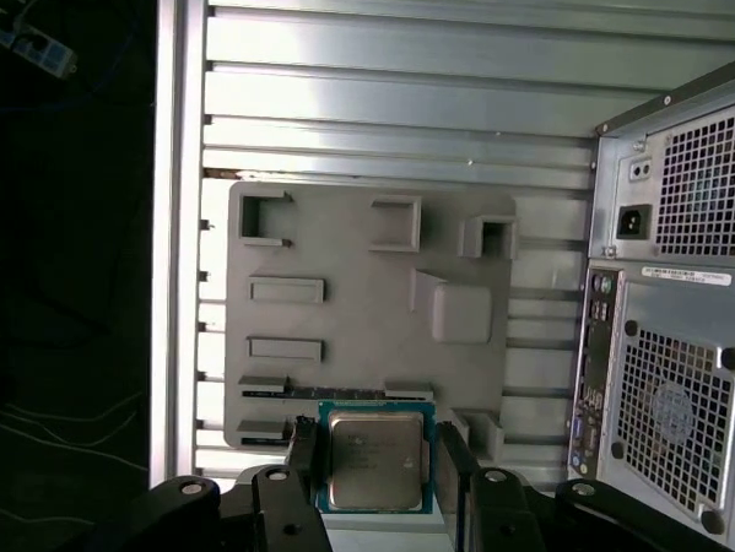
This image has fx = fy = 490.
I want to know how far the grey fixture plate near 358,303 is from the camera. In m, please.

Approximately 0.373 m.

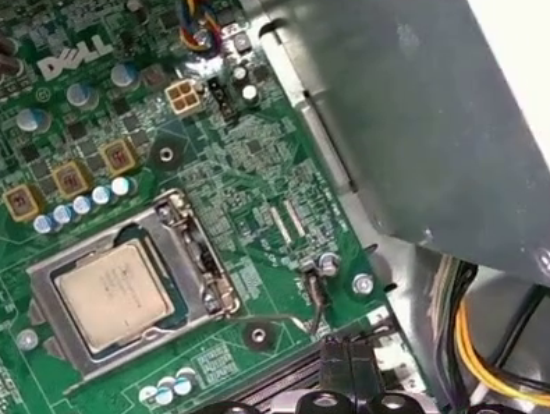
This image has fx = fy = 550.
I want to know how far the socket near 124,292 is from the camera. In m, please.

Approximately 0.201 m.

